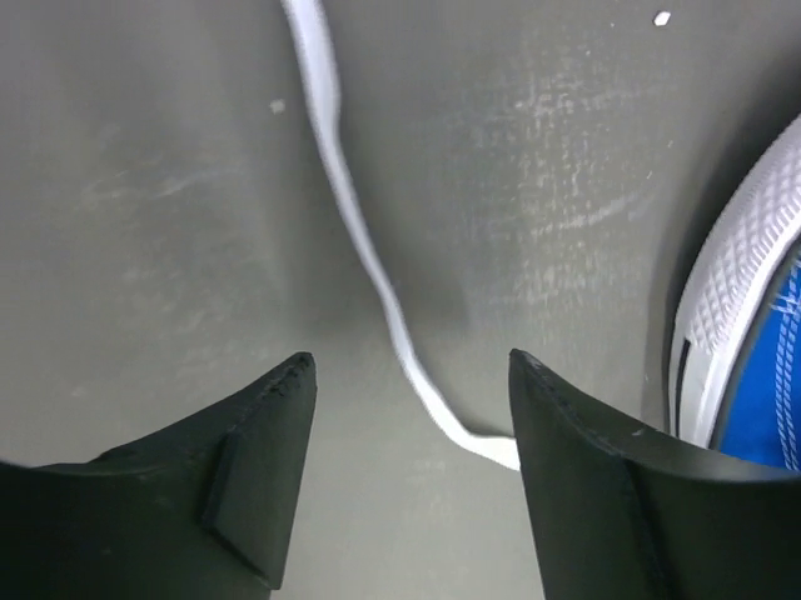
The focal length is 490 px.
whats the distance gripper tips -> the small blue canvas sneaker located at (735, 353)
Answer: Approximately 10.4 cm.
